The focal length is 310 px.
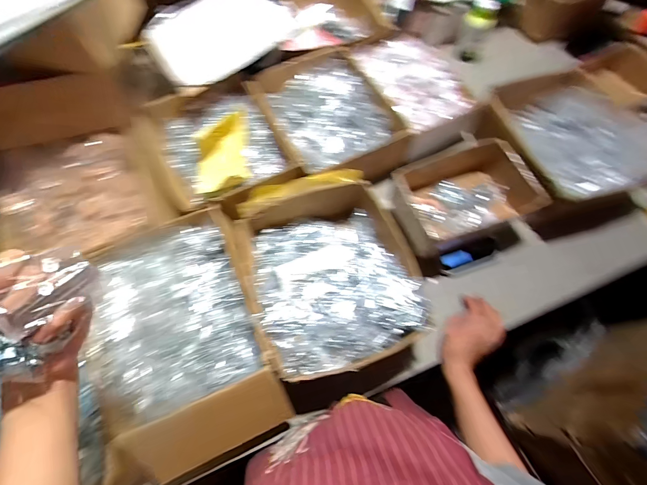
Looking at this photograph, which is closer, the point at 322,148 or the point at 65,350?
the point at 65,350

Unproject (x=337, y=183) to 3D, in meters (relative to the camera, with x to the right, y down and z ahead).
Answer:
(0.027, -0.118, 0.621)

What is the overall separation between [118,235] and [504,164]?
79.5 cm

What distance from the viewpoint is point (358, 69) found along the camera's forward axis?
0.736 m

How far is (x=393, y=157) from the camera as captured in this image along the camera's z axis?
70.2 centimetres

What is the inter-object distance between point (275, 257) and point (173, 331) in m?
0.215

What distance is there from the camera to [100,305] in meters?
0.532

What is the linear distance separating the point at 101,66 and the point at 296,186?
1.343 ft

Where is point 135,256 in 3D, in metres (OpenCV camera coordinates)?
(-0.347, 0.027, 0.578)

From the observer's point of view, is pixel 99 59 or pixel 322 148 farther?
pixel 322 148

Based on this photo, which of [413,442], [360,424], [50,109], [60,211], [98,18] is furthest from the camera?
[50,109]

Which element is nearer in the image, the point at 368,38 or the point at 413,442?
the point at 413,442

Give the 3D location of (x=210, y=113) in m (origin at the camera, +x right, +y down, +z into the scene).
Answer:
(-0.259, -0.296, 0.716)

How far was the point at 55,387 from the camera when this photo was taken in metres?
0.309

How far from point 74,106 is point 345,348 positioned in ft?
2.682

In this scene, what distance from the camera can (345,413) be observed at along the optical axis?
1.143 feet

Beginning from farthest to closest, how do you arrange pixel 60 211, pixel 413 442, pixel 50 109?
1. pixel 50 109
2. pixel 60 211
3. pixel 413 442

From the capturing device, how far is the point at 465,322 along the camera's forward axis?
576 mm

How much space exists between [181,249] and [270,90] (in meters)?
0.424

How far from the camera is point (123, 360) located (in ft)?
1.641

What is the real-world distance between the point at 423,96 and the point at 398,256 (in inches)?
16.15

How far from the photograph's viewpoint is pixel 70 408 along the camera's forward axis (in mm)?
319

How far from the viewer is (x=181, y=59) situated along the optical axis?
69.7cm
